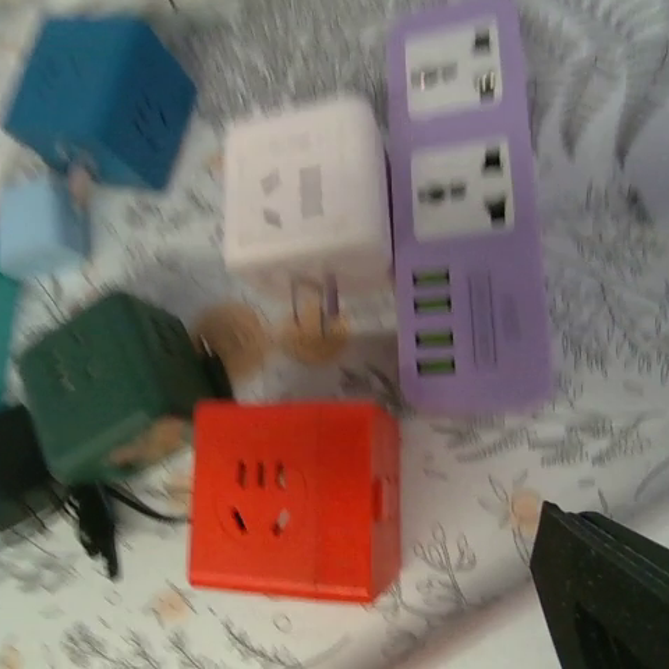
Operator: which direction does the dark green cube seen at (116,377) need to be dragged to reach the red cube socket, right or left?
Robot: right
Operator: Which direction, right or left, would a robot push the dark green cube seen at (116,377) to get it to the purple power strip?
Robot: right
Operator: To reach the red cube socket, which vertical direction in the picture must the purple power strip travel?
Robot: down
